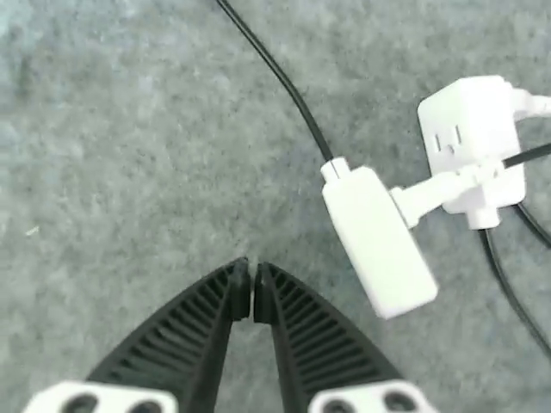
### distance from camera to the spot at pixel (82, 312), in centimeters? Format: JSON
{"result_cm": 13.4}

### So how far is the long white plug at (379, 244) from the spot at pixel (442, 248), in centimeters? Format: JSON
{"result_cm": 5.3}

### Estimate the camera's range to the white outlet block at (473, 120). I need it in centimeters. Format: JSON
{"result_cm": 14.4}

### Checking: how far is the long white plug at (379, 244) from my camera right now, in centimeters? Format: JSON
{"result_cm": 12.4}

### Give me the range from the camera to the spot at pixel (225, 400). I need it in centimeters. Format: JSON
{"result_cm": 13.7}

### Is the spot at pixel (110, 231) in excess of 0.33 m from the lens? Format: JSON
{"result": false}

